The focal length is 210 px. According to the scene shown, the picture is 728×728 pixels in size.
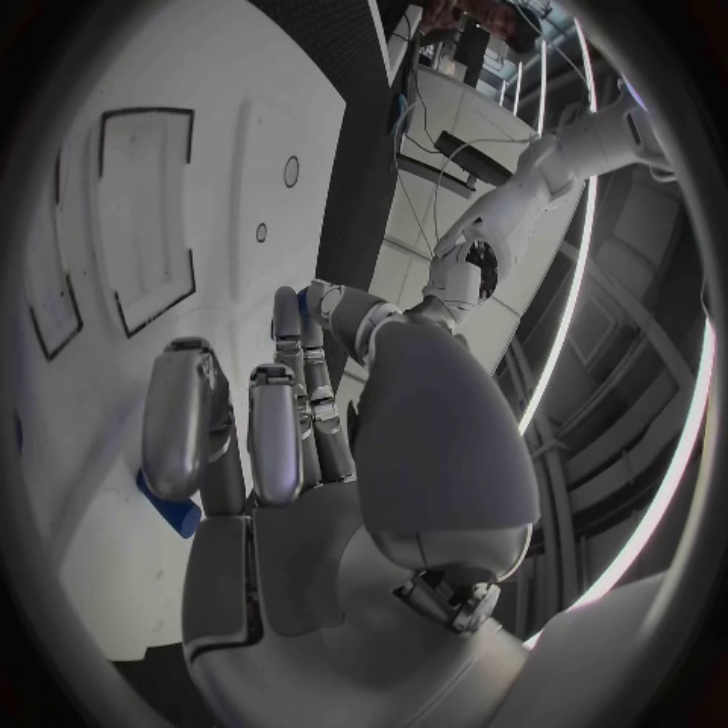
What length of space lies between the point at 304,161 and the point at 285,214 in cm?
4.6

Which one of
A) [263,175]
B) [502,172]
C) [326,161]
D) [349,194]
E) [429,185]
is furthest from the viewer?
[429,185]

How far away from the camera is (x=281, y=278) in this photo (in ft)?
0.63

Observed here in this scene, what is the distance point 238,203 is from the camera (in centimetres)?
10.3

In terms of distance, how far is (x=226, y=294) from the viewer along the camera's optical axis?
0.411ft

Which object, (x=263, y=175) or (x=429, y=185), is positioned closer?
(x=263, y=175)

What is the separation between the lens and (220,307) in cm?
12.3

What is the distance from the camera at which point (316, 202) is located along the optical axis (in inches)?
8.19

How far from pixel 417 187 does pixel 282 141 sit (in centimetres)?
124.7

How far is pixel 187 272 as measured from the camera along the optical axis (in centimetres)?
7.8

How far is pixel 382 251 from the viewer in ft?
4.00

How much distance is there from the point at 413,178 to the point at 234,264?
1302mm

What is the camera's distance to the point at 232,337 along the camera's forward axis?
0.15m

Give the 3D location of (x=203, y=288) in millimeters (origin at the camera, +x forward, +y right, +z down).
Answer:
(102, -96, -37)

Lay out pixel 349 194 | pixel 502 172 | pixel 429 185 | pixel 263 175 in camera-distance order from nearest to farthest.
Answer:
1. pixel 263 175
2. pixel 349 194
3. pixel 502 172
4. pixel 429 185

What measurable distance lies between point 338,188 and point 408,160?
24.38 inches

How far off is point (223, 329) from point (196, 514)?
0.340 ft

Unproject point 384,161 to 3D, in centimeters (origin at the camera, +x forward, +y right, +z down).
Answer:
(49.1, 7.8, -48.1)

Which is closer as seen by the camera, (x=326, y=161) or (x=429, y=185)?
(x=326, y=161)

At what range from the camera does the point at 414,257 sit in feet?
3.95

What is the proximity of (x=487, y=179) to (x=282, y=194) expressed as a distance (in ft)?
2.24

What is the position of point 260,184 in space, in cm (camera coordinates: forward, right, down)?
(11.3, -7.0, -10.2)

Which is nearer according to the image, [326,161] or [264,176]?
[264,176]
